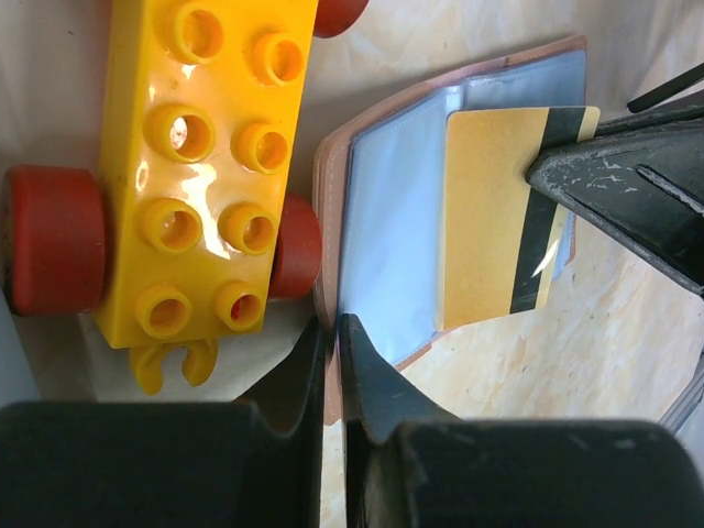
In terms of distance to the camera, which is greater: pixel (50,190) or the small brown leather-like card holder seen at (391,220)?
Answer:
The small brown leather-like card holder seen at (391,220).
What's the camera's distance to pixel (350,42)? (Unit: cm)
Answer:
13 cm.
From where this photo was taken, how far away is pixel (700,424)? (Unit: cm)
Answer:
70 cm.
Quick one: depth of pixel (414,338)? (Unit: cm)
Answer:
18 cm.
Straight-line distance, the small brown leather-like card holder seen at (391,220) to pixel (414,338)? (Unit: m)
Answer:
0.05 m.
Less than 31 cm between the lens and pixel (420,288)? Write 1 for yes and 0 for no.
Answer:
1
